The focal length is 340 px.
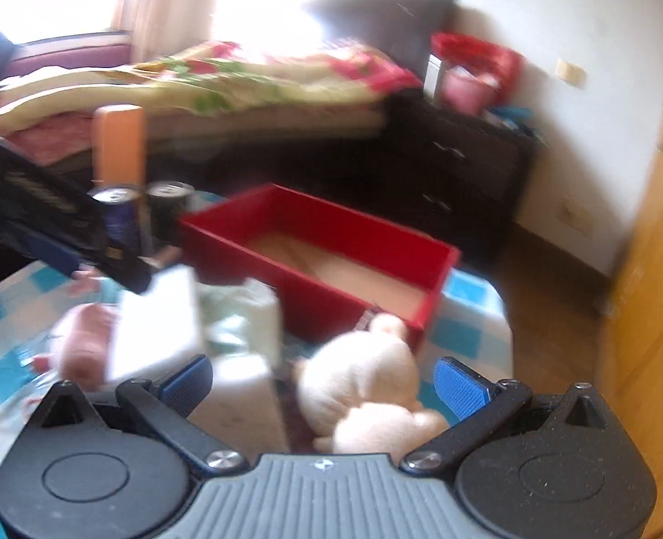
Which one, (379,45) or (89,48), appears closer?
(379,45)

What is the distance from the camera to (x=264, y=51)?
52.91 inches

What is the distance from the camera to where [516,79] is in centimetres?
108.8

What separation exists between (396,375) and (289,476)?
146 millimetres

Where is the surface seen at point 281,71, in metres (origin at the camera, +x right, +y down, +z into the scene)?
(-0.161, -0.665, 0.997)

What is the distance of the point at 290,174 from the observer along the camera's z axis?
0.954 m

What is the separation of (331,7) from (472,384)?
195.6 centimetres

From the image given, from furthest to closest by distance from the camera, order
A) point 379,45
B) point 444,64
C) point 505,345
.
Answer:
point 379,45, point 444,64, point 505,345

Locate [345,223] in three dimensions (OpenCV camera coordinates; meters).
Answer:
(0.019, -0.062, 0.459)

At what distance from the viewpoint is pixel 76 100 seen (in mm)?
420

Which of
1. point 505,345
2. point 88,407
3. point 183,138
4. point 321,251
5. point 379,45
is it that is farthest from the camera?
point 379,45

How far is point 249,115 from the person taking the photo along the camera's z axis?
0.738m

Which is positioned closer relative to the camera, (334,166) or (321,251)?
(321,251)

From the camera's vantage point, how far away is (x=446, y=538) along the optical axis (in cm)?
3.6

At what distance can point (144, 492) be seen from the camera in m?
0.041

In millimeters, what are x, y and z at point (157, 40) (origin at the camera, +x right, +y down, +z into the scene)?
(-1471, -1988, 2149)

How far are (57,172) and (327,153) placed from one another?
76.8 centimetres

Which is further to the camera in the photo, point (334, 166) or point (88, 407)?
point (334, 166)

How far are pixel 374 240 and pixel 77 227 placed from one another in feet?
1.221

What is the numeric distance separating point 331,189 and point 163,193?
102.1 centimetres

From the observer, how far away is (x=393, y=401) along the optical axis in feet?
0.604

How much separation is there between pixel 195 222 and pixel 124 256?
23.3 cm

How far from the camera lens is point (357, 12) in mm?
1339
